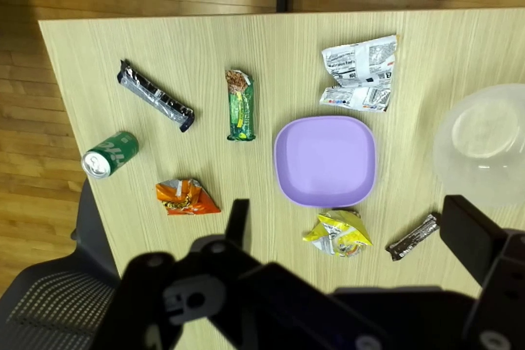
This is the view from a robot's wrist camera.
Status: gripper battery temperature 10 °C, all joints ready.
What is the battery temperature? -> The battery temperature is 10 °C.
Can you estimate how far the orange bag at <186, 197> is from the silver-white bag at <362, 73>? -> 39.9 centimetres
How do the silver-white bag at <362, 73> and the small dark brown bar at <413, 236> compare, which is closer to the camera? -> the silver-white bag
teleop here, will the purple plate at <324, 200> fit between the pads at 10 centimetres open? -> no
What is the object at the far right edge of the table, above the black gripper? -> It is a clear, round plastic bowl.
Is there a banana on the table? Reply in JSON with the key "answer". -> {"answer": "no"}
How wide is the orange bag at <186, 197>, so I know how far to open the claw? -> 10.2 centimetres
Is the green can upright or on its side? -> The green can is lying on its side.
